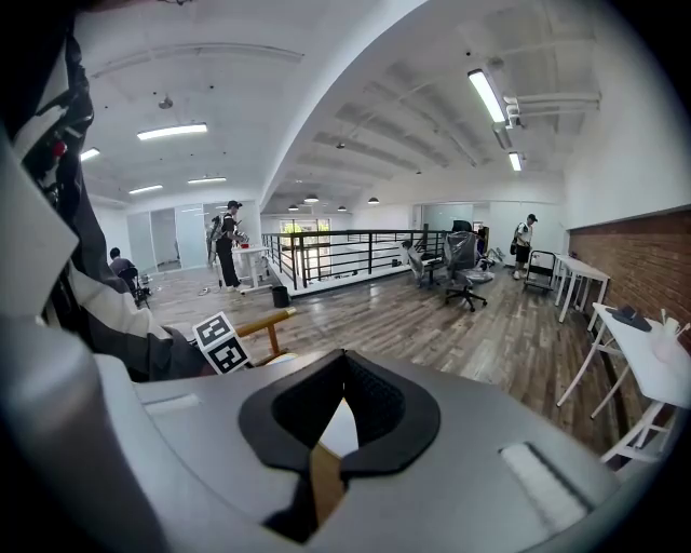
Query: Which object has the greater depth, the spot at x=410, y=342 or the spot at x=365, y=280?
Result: spot at x=365, y=280
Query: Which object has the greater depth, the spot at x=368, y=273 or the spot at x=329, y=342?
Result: spot at x=368, y=273
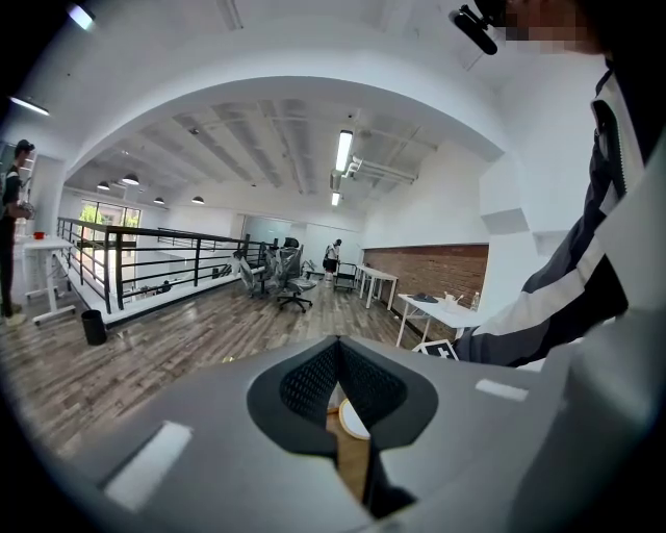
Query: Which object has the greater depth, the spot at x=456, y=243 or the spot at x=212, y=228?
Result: spot at x=212, y=228
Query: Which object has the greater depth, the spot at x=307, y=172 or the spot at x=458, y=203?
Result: spot at x=307, y=172
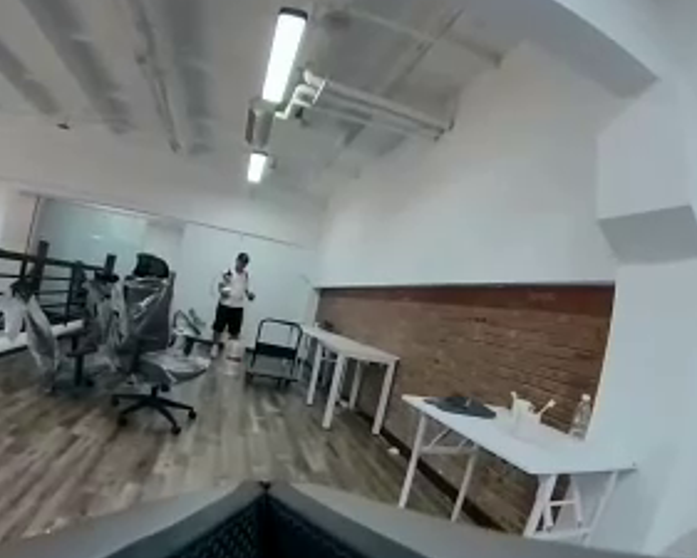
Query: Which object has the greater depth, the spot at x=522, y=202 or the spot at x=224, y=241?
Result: spot at x=224, y=241
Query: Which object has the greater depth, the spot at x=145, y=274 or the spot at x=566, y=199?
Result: spot at x=145, y=274
